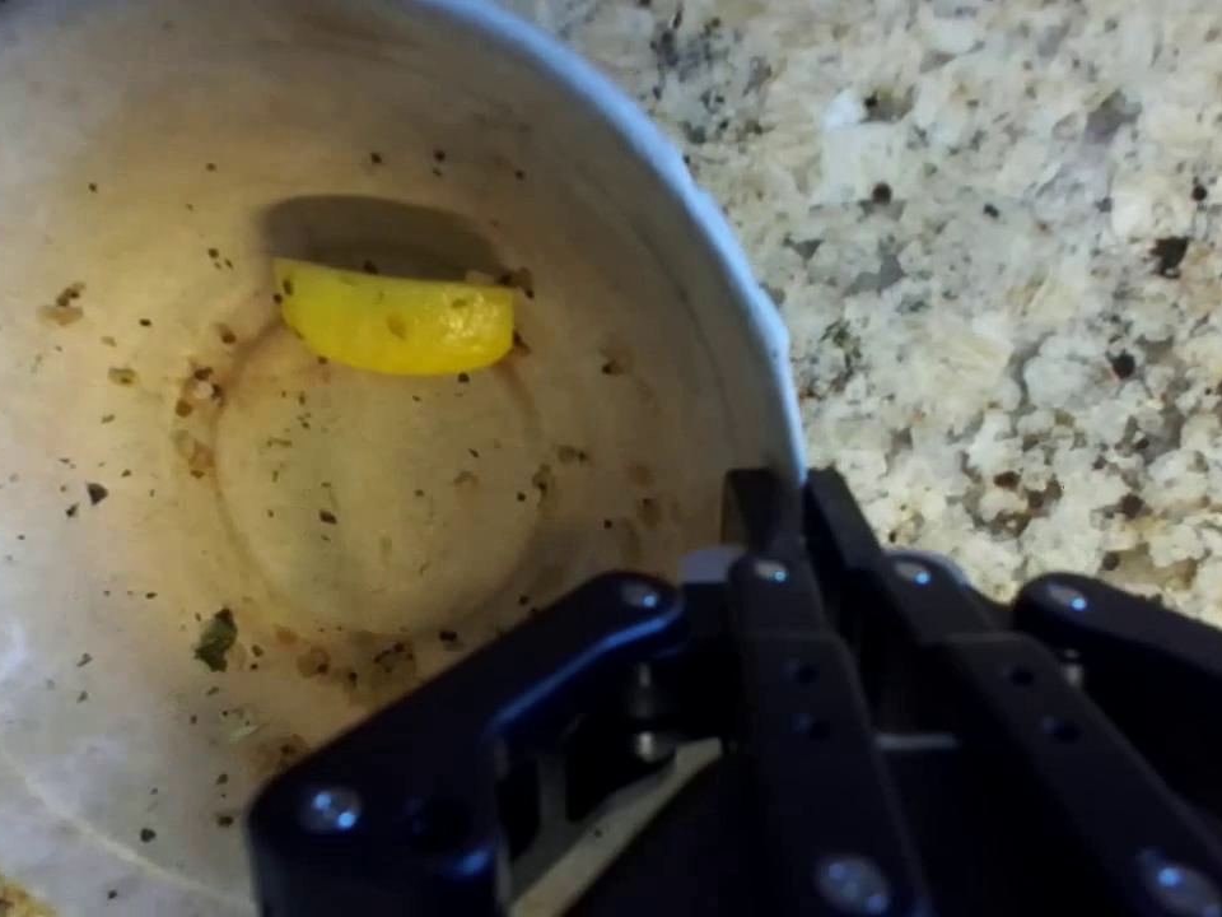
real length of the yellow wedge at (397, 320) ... 0.052 m
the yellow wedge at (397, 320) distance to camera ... 0.200 m
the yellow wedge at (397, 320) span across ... 0.022 m
